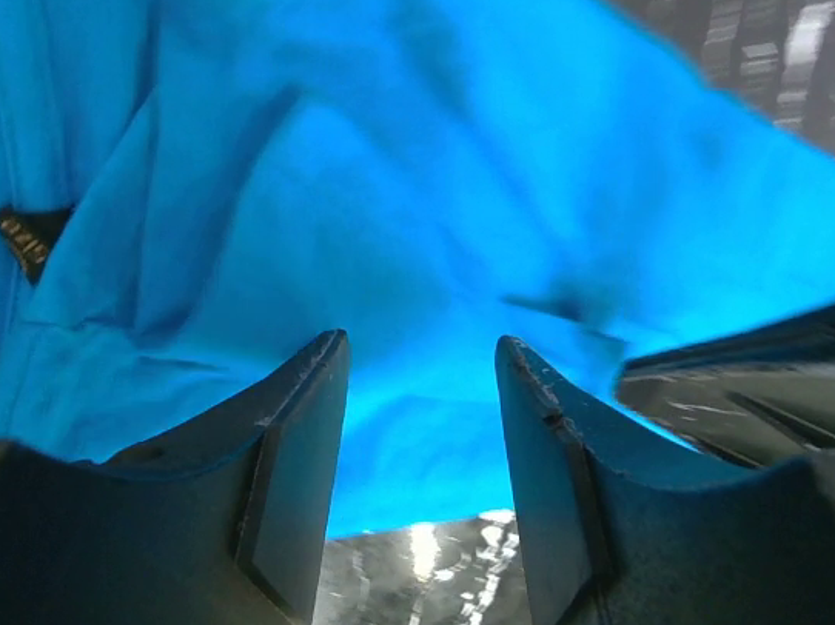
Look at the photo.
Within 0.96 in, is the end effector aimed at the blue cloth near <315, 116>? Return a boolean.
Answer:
false
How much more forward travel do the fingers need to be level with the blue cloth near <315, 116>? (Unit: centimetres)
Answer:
4.9 cm
